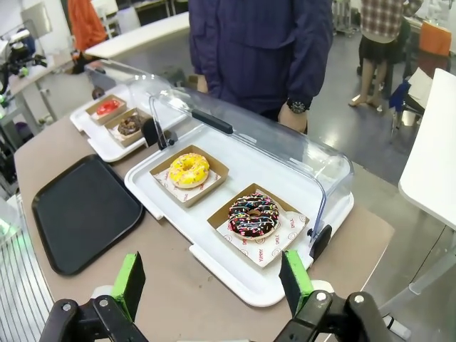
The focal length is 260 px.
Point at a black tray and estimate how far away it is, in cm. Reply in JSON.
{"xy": [86, 209], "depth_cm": 56.2}
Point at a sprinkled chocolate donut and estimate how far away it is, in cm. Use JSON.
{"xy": [254, 214], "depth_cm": 46.0}
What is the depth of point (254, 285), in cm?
40.1
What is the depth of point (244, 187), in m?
0.559
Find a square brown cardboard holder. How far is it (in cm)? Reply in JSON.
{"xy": [216, 165], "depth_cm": 58.5}
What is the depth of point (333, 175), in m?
0.331
